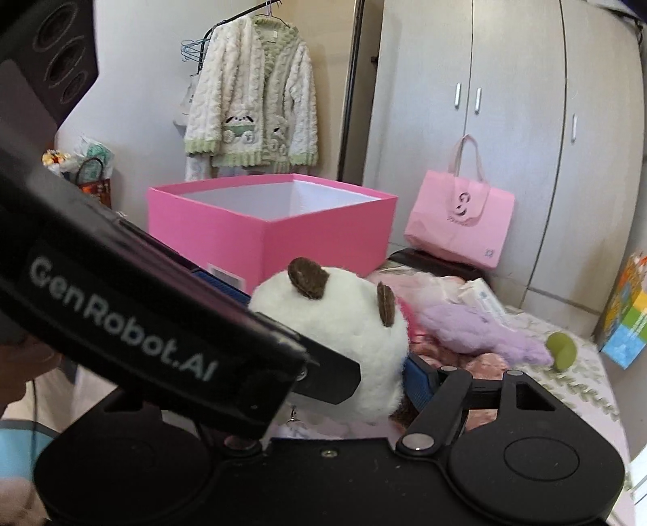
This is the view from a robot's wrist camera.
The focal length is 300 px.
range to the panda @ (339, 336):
4.2 inches.
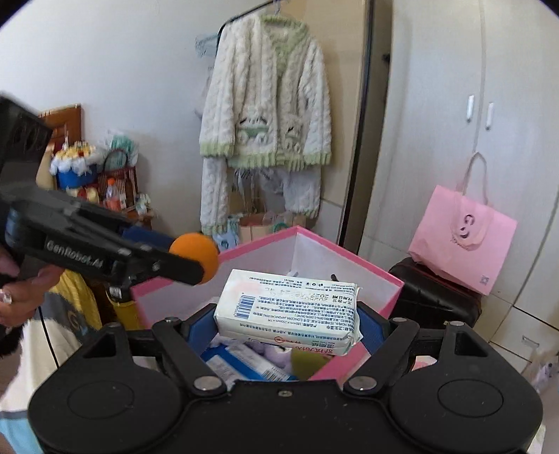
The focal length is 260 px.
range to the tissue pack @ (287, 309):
4.8 inches.
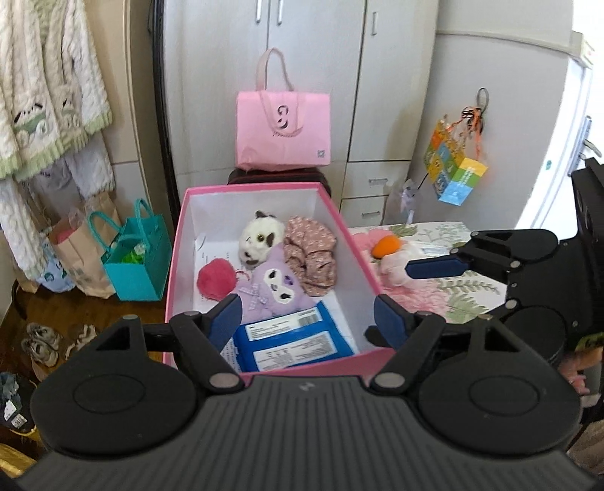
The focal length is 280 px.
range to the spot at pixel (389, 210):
53.7 inches.
